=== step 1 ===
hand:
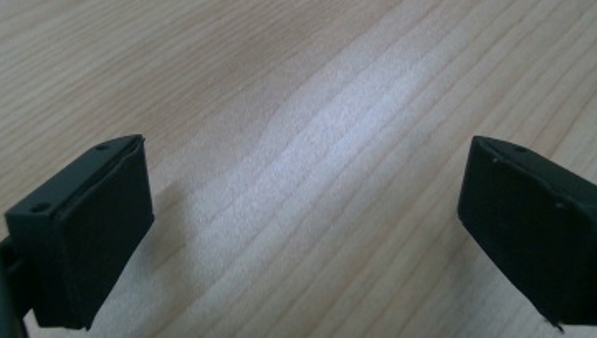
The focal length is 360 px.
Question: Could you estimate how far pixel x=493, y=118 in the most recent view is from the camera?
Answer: around 12.5 cm

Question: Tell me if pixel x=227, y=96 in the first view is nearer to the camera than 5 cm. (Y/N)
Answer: N

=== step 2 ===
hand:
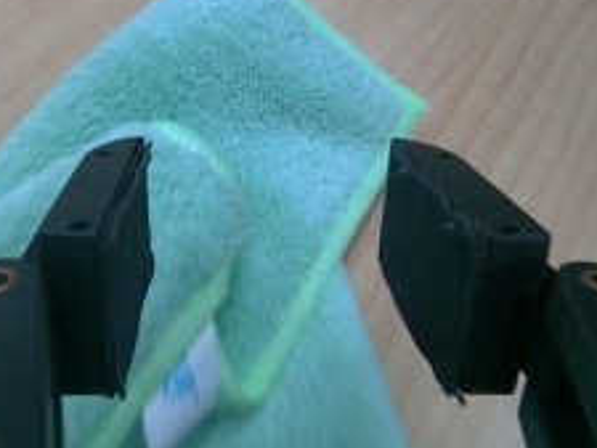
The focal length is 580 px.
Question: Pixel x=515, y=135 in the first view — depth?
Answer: around 12.3 cm

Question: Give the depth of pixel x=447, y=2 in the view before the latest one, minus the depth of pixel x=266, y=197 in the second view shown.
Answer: -3.7 cm

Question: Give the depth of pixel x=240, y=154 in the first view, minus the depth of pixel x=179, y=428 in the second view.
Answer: -2.7 cm

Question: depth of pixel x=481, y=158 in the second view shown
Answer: around 20.6 cm

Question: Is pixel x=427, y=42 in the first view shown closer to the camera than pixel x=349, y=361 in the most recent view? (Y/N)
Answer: Y

